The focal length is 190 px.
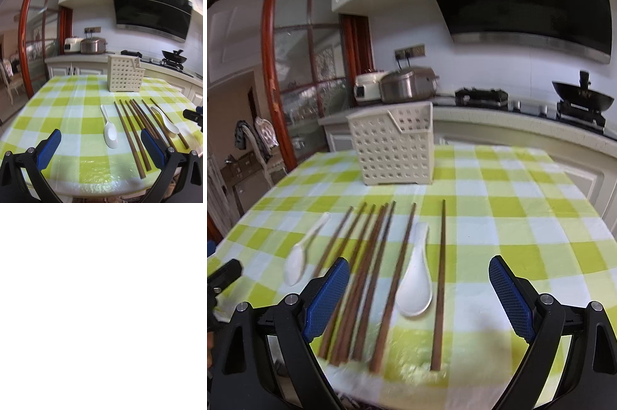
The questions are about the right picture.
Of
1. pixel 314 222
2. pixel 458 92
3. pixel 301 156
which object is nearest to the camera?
pixel 314 222

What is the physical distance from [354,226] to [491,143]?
1.720ft

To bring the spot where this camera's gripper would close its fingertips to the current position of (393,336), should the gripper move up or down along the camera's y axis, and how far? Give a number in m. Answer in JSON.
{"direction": "down", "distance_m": 0.085}

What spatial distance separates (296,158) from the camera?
115.6 centimetres

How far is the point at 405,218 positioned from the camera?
0.298 m

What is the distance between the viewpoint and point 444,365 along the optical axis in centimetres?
12.4

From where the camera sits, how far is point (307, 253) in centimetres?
25.3

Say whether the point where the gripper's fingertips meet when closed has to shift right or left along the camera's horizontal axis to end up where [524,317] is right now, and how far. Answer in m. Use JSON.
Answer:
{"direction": "right", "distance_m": 0.044}

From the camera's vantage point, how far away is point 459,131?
0.635 metres

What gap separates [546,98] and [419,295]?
1164 mm

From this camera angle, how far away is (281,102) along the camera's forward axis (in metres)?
0.904

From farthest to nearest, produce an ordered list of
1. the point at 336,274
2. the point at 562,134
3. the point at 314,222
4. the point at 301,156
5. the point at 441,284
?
the point at 301,156 → the point at 562,134 → the point at 314,222 → the point at 441,284 → the point at 336,274

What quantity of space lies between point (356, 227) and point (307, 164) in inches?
17.14

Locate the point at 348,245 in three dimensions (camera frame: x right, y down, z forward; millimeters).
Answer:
(-90, 57, 261)

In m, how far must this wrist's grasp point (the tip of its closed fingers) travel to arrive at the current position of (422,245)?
0.101

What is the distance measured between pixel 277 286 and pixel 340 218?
0.155 m

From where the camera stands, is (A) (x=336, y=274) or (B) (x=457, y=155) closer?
(A) (x=336, y=274)

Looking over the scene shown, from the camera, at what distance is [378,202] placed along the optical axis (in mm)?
342

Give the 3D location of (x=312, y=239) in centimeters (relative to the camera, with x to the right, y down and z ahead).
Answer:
(-15.8, 5.4, 27.8)

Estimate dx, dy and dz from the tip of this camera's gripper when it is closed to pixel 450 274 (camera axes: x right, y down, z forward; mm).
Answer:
(37, 39, 79)

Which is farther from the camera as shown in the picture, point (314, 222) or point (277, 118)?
point (277, 118)

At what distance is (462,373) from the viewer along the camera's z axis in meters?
0.115

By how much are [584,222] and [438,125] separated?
0.574 m

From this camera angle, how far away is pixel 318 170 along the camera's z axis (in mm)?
524

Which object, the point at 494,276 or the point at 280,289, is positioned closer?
the point at 494,276

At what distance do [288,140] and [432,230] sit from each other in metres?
1.213

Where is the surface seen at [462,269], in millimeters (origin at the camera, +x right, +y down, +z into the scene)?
(57, 74, 210)
